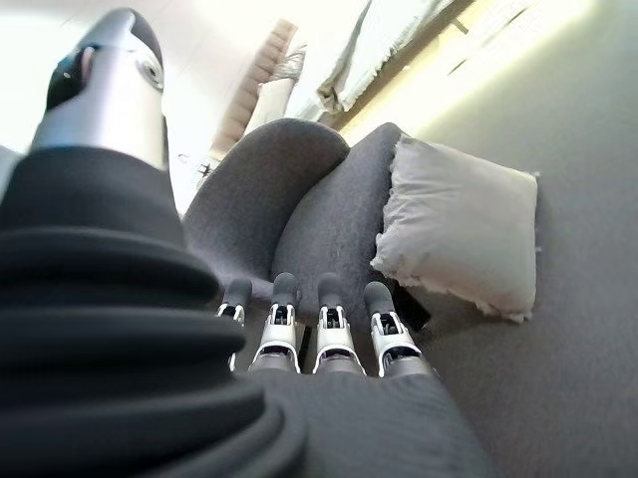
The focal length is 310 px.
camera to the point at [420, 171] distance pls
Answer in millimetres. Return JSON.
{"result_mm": 733}
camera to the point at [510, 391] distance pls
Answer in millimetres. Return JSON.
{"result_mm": 652}
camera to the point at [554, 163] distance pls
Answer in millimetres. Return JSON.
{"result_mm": 790}
